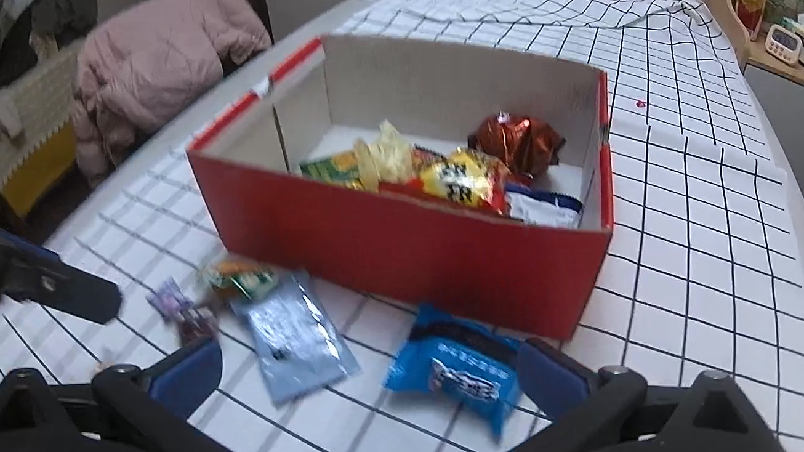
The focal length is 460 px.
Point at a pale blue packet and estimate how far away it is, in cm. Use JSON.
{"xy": [292, 339], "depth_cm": 29.8}
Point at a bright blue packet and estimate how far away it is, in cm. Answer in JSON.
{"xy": [457, 369], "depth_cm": 25.4}
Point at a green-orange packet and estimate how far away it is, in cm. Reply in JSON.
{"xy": [236, 278], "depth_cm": 31.2}
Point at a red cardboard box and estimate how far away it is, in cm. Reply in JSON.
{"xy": [399, 246], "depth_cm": 28.0}
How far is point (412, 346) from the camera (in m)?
0.276
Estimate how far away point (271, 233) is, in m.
0.332
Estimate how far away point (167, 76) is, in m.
0.958
